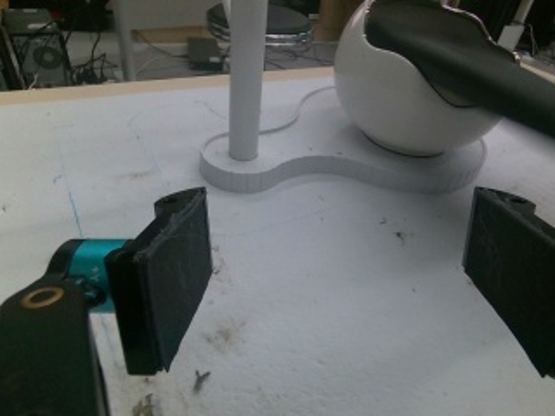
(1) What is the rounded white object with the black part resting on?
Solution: A curvy-edged white base
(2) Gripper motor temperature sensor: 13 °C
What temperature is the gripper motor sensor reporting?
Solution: The gripper motor sensor is reporting 13 °C.
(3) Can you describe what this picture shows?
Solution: A gripper with two dark jaws is open over a scuffed white tabletop, facing a wavy-edged white base that holds an upright white post and a round white object with a black part, with a cluttered room behind.
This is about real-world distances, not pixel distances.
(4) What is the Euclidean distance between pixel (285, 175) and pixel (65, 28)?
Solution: 262.5 cm
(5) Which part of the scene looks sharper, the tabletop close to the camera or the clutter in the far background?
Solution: The tabletop close to the camera looks sharper than the far background.
